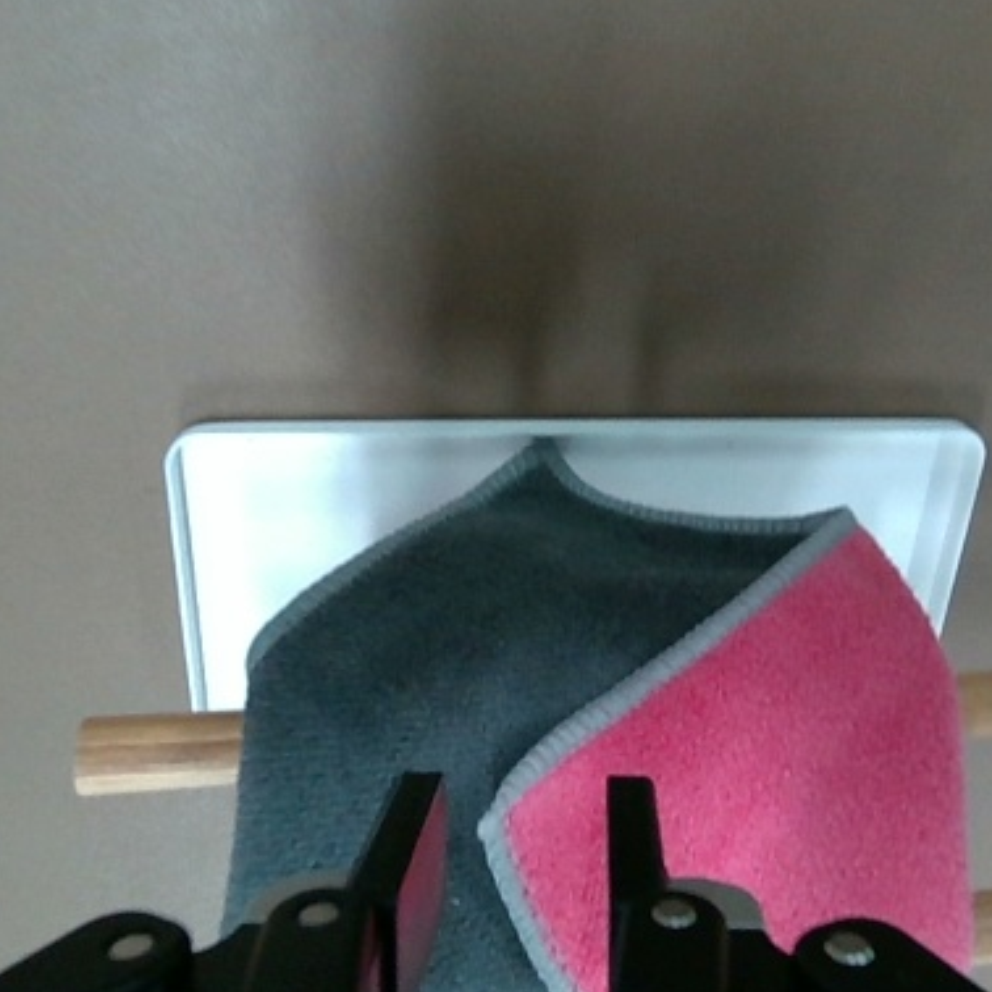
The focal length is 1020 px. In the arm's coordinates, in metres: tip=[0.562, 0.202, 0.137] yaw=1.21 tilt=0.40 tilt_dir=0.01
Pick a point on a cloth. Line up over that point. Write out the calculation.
Cloth: pixel (636, 702)
Going straight down, the gripper lands at: (499, 647)
Gap right in the image ~ 0.026 m
Gap up in the image ~ -0.005 m
Image right, in the arm's axes = (cos(yaw), sin(yaw)) = (cos(1.21), sin(1.21)) = (0.353, 0.936)
Image up, in the arm's axes = (-sin(yaw), cos(yaw)) = (-0.936, 0.353)
Move = gap right * image right + gap up * image up = 0.026 * (0.353, 0.936) + (-0.005) * (-0.936, 0.353) = (0.014, 0.023) m
Target = tip + move = (0.562, 0.202) + (0.014, 0.023) = (0.576, 0.225) m
Distance to move = sqrt(0.014**2 + 0.023**2) = 0.027 m
Lined up before the move (within 0.02 m)? 0.027 >= 0.02, so no
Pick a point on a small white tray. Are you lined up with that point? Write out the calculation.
Small white tray: pixel (308, 507)
Going straight down, the gripper lands at: (499, 647)
Gap right in the image ~ -0.048 m
Gap up in the image ~ -0.016 m (as if seen from straight overhead; perspective puts the point's pixel above the landing spot)
Image right, in the arm's axes = (cos(yaw), sin(yaw)) = (cos(1.21), sin(1.21)) = (0.353, 0.936)
Image up, in the arm's axes = (-sin(yaw), cos(yaw)) = (-0.936, 0.353)
Move = gap right * image right + gap up * image up = -0.048 * (0.353, 0.936) + (-0.016) * (-0.936, 0.353) = (-0.002, -0.051) m
Target = tip + move = (0.562, 0.202) + (-0.002, -0.051) = (0.560, 0.151) m
Distance to move = sqrt((-0.002)**2 + (-0.051)**2) = 0.051 m
Lined up (within 0.02 m)? 0.051 >= 0.02, so no
